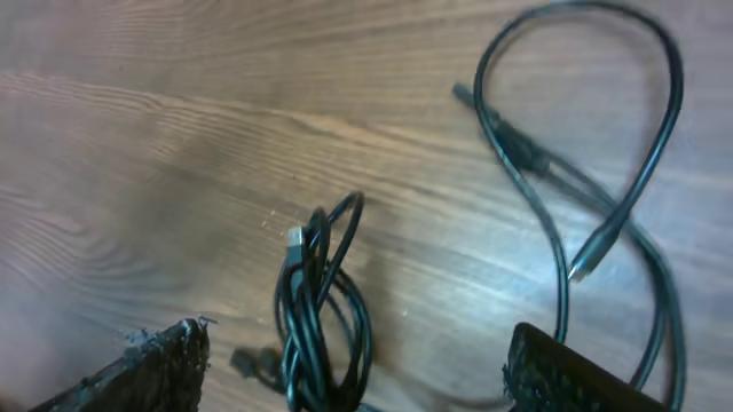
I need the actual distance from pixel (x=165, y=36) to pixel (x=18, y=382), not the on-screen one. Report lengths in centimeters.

about 40.4 centimeters

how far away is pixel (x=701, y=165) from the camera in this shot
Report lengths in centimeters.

about 18.1 centimeters

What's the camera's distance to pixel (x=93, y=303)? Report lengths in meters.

about 0.363 meters

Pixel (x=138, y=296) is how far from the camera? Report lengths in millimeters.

about 337 millimeters

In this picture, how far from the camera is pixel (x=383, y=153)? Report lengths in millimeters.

about 261 millimeters

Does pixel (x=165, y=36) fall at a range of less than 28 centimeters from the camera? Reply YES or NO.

NO

